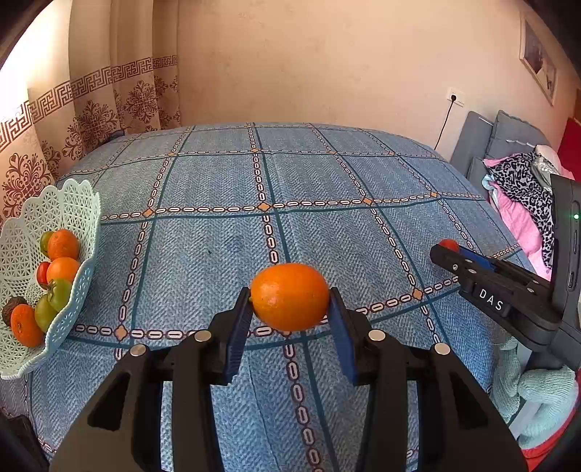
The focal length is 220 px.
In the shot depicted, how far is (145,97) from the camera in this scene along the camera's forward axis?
0.47 meters

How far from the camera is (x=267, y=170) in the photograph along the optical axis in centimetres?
27.8

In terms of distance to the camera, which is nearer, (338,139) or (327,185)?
(327,185)

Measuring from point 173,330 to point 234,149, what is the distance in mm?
271

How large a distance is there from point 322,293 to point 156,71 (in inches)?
40.78

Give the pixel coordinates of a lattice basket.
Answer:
(78, 203)

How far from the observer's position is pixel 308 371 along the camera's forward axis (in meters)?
0.13

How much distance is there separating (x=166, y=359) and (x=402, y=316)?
173 millimetres

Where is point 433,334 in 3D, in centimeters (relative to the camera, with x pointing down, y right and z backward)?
(8.4, 12.6, -15.1)

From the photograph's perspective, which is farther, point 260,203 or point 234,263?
point 260,203

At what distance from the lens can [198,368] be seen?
6.1cm

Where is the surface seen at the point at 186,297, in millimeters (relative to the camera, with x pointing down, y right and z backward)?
(45, -77, -153)

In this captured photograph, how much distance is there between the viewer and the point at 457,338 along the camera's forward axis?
146mm

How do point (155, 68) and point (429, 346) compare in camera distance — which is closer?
point (429, 346)

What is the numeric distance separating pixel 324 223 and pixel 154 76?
0.96 m

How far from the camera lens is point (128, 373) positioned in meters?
0.05

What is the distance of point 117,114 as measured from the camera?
1.216ft

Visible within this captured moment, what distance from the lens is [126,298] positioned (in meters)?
0.14
